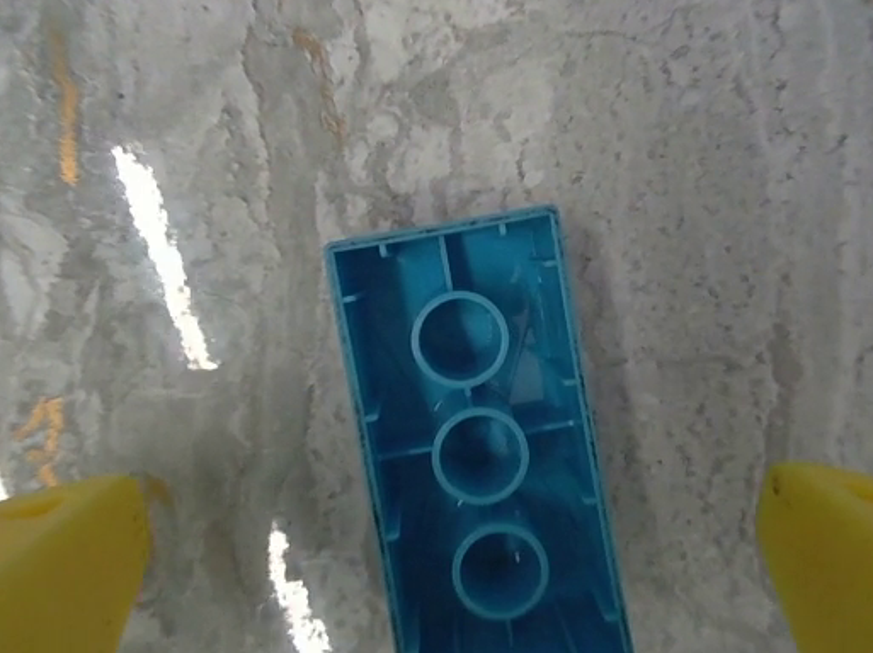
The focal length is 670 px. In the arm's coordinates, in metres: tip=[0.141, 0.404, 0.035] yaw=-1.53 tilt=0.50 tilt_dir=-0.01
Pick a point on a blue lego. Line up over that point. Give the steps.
Blue lego: at (460, 332)
Spot straight below the gripper: (452, 500)
Offset right in the picture ≈ 0.001 m
Offset up in the picture ≈ 0.024 m
Picture right, in the arm's axes = (cos(yaw), sin(yaw)) = (cos(-1.53), sin(-1.53)) = (0.041, -0.999)
Picture up, in the arm's axes = (-sin(yaw), cos(yaw)) = (0.999, 0.041)
Move = offset right × picture right + offset up × picture up = 0.001 × (0.041, -0.999) + 0.024 × (0.999, 0.041) = (0.024, 0.000) m
Target = tip + move = (0.141, 0.404) + (0.024, 0.000) = (0.165, 0.404) m
Distance to move = √(0.024² + 0.000²) = 0.024 m
Lined up to begin with (within 0.02 m)? 0.024 ≥ 0.02, so no
